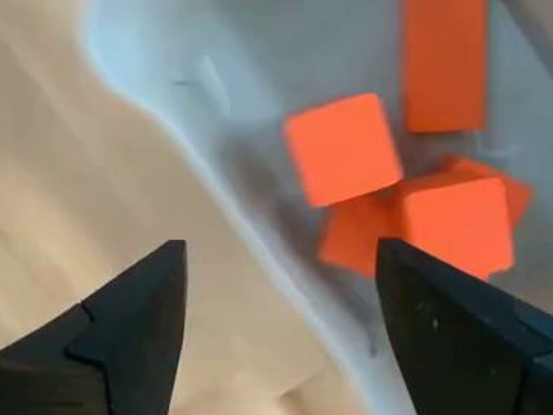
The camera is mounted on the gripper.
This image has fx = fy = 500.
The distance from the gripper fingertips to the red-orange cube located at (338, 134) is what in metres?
0.058 metres.

